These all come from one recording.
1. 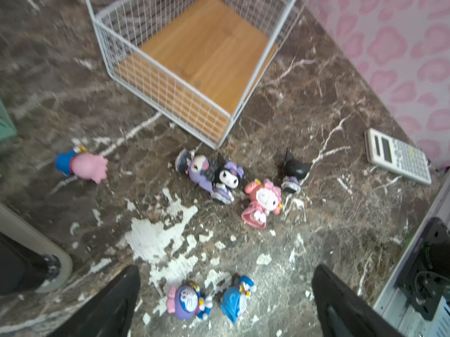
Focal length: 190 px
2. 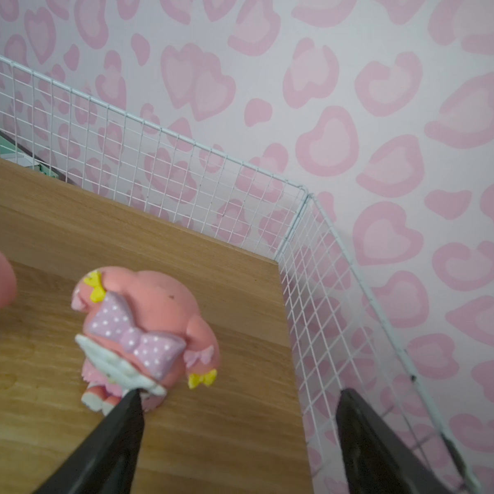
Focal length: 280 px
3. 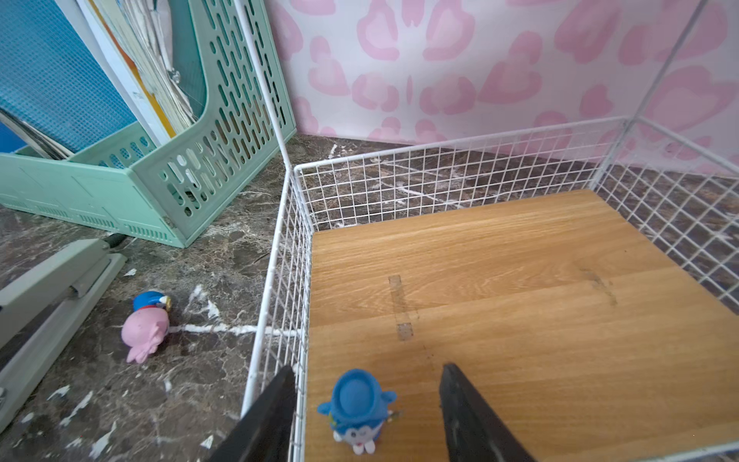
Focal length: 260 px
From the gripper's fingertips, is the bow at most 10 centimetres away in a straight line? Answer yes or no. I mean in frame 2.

Yes.

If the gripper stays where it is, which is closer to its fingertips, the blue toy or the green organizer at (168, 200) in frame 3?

The blue toy.

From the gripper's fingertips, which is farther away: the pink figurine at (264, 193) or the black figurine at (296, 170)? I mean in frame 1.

The black figurine.

